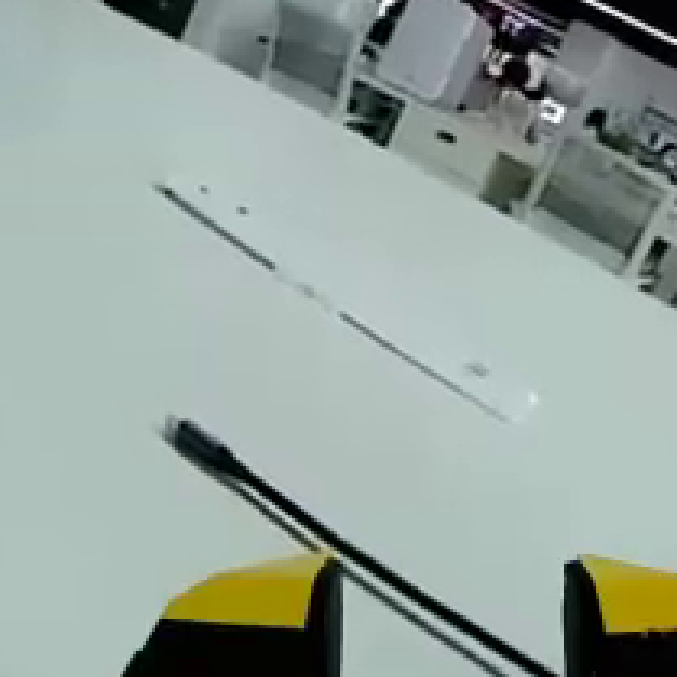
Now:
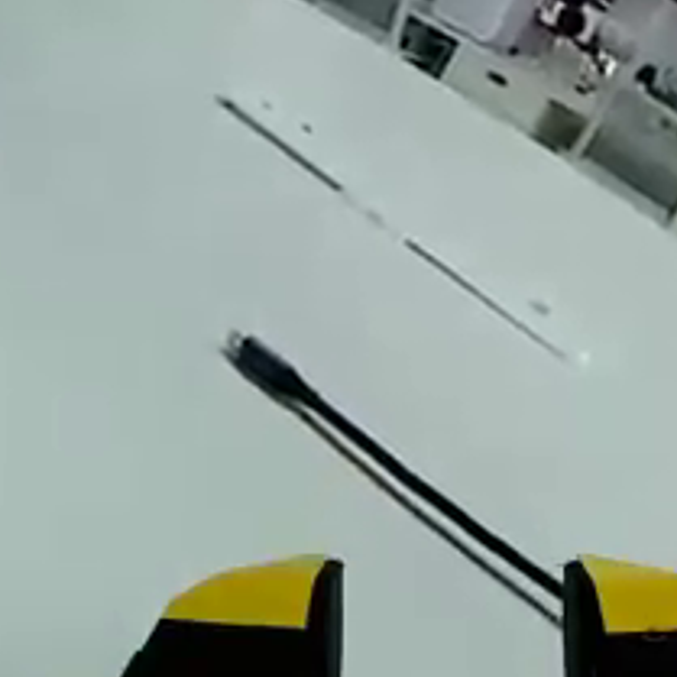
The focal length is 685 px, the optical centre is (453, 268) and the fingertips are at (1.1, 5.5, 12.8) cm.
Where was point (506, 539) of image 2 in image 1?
[450, 605]
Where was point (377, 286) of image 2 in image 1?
[312, 363]
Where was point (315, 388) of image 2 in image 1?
[250, 467]
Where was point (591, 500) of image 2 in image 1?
[535, 556]
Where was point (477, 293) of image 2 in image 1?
[413, 361]
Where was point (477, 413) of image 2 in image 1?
[415, 480]
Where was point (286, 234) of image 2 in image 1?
[222, 319]
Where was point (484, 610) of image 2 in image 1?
[434, 669]
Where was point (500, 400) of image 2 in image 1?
[438, 465]
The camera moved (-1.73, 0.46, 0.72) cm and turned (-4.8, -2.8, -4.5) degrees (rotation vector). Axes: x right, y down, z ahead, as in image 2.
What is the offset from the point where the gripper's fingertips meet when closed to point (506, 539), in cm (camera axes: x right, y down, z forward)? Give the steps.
Same point in image 1: (450, 605)
Lens distortion: too large to triangulate
Depth by eye: about 21.6 cm
Right of the camera: about 1.8 cm
Down from the camera: about 9.1 cm
From the fingertips = (right, down, depth) - fingertips = (1.8, 9.1, 21.6) - (1.1, 5.5, 12.8) = (0.7, 3.6, 8.8) cm
Between the fingers? no
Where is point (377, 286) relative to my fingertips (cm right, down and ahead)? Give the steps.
Same point in image 1: (312, 363)
Lens distortion: too large to triangulate
Depth by eye: about 33.1 cm
Right of the camera = (x - centre x) * depth / focal length = (377 - 453) * 33.1 / 685 = -3.7 cm
Down from the camera = (y - centre y) * depth / focal length = (286 - 268) * 33.1 / 685 = 0.9 cm
From the fingertips = (right, down, depth) - fingertips = (-3.7, 0.9, 33.1) - (1.1, 5.5, 12.8) = (-4.8, -4.6, 20.3) cm
Between the fingers? no
